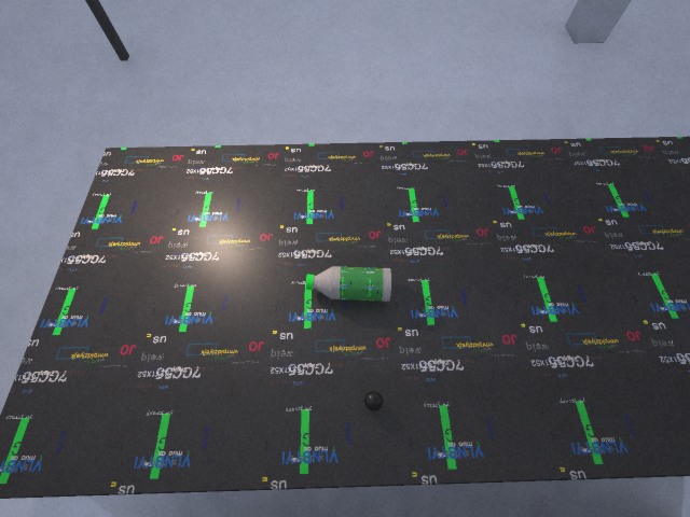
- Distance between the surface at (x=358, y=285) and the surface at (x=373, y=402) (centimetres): 20.3 cm
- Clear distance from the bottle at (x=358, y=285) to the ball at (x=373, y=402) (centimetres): 16.4 cm
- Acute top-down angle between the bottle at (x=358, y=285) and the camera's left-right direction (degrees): 2°
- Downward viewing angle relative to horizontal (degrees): 62°
